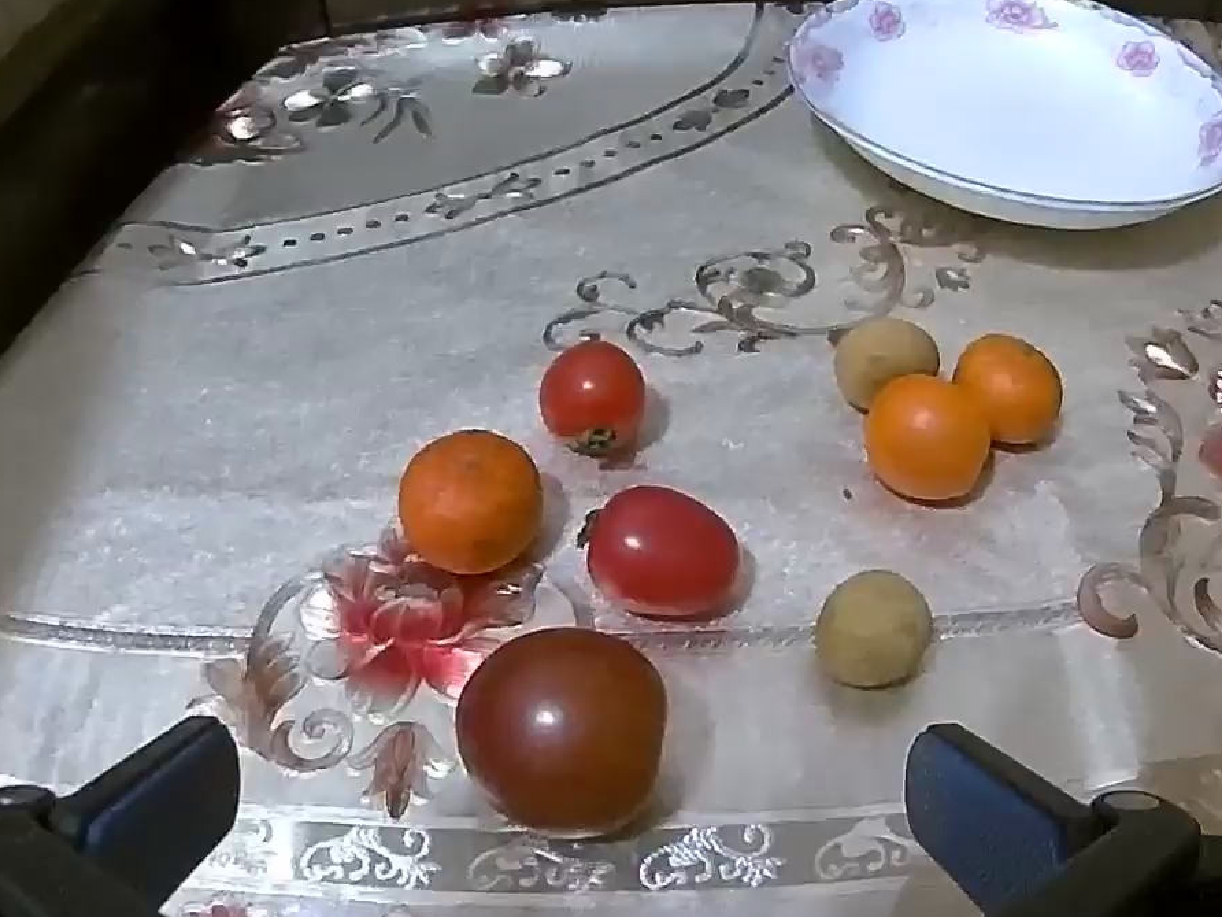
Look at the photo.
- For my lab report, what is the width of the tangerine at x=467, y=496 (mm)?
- 34 mm or so.
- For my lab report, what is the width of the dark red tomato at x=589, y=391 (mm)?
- 27 mm or so.
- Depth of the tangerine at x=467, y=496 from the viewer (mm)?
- Roughly 232 mm.
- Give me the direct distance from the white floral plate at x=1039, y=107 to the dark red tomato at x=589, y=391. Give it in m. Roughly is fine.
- Around 0.25 m, point to point.
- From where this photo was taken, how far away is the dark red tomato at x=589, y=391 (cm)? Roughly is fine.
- Its depth is about 26 cm.
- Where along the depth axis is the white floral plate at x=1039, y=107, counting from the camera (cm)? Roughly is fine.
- Its depth is about 36 cm.
